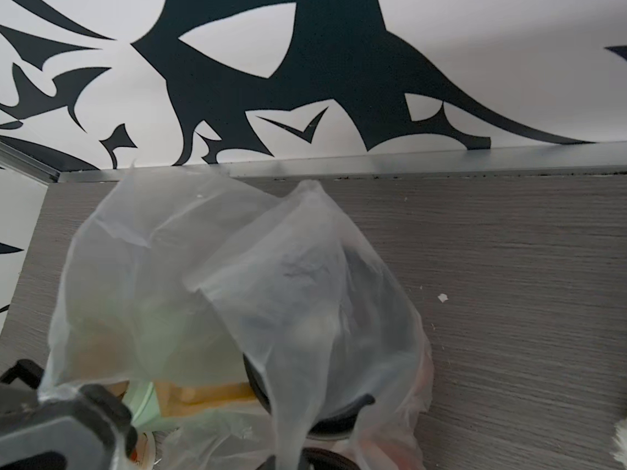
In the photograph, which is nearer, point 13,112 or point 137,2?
point 137,2

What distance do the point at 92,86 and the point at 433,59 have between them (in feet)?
1.204

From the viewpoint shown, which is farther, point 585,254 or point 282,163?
point 282,163

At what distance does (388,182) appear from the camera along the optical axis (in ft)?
1.297

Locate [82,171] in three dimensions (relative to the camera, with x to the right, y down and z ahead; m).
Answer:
(-0.433, -0.109, 0.673)

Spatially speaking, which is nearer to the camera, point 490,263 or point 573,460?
point 573,460

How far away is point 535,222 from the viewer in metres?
0.324

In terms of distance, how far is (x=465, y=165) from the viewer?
1.216 ft

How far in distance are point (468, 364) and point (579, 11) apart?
23.3cm

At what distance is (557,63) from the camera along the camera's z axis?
268mm

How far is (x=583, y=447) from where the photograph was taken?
0.261 m

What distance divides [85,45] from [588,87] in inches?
16.86

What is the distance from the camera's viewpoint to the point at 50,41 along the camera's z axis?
0.362 m

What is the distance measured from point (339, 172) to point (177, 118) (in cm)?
20.3

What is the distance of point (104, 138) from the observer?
530mm

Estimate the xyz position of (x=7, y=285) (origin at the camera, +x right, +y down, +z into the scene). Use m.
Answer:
(-0.593, 0.092, 0.674)

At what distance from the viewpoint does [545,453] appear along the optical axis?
10.52 inches

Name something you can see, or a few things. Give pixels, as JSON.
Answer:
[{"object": "mint-green cup", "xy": [148, 407]}]
